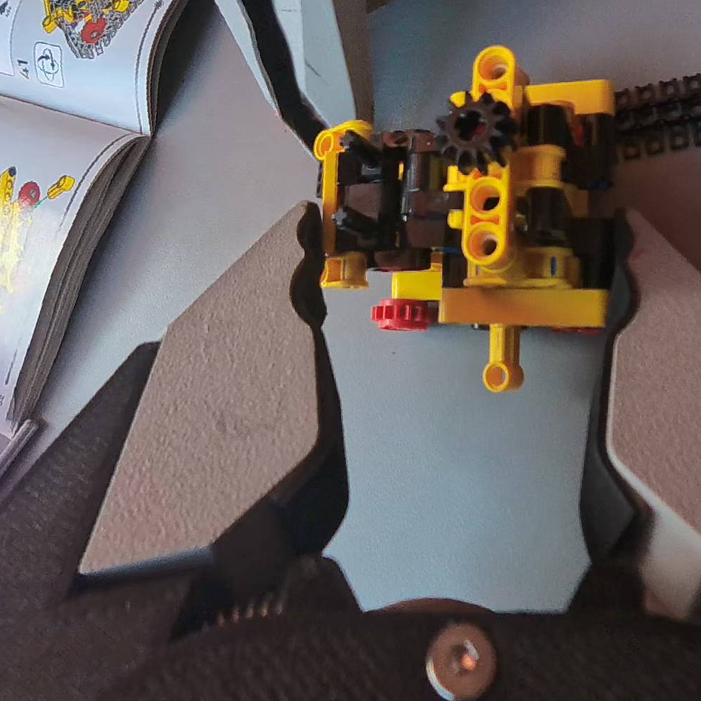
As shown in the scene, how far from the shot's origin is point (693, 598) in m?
0.063

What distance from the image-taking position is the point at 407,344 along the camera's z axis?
6.79 inches

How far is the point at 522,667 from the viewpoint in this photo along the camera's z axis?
0.052 metres

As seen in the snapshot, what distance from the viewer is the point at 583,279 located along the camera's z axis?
4.57 inches

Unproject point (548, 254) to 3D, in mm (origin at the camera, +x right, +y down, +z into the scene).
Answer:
(41, -20, 108)

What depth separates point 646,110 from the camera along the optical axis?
5.55 inches

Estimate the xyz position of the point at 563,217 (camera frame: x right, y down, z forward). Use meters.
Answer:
(0.041, -0.026, 0.100)

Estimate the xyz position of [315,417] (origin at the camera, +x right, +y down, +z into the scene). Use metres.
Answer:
(-0.003, 0.008, 0.082)

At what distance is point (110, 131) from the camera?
237 mm

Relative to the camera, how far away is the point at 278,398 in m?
0.086

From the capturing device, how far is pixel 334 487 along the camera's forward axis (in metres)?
0.082

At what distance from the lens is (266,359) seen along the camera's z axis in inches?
3.65
